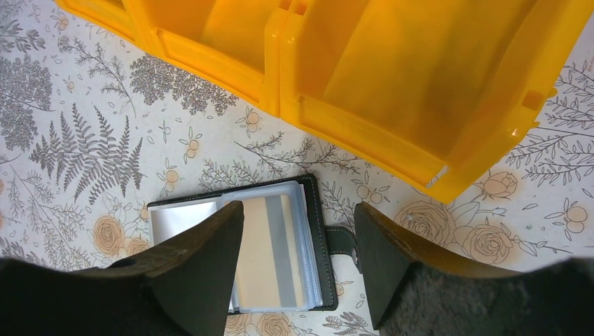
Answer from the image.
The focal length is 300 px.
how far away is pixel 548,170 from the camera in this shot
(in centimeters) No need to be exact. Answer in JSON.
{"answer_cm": 19}
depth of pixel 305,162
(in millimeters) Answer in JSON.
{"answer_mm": 237}
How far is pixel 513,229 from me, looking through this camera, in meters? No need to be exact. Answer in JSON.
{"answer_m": 0.19}
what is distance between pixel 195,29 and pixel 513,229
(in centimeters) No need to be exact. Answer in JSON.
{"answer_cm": 28}
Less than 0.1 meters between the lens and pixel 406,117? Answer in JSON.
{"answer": false}
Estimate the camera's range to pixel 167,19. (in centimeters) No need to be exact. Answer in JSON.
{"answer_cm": 22}
